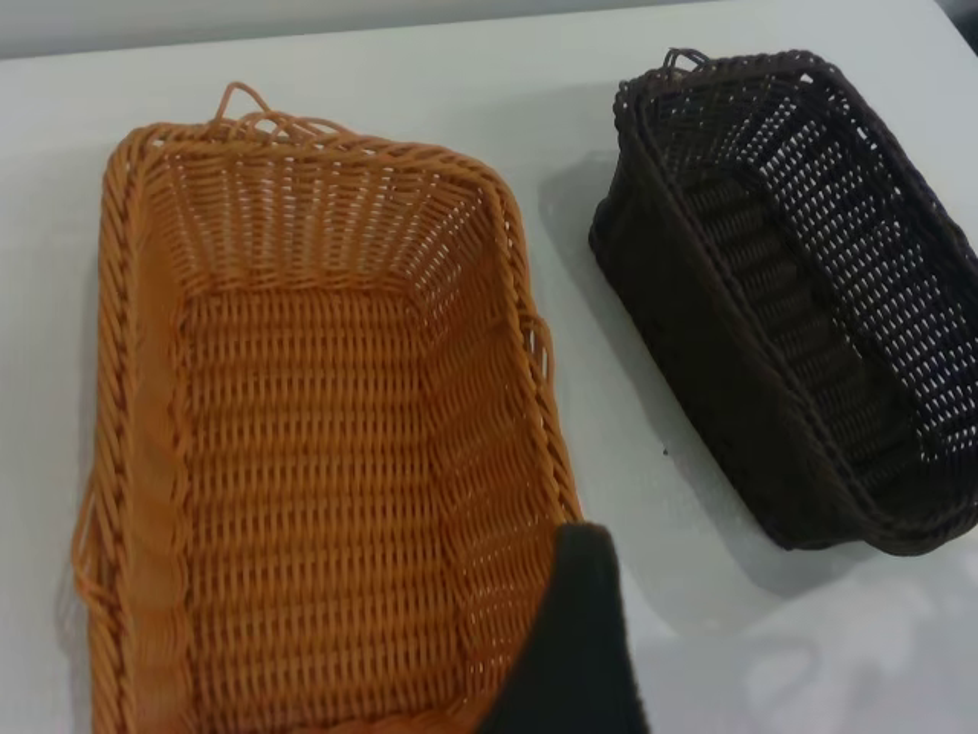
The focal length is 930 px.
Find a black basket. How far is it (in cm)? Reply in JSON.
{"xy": [795, 306], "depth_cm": 61.2}
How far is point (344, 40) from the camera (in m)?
0.622
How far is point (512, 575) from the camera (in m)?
0.429
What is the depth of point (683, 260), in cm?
49.3
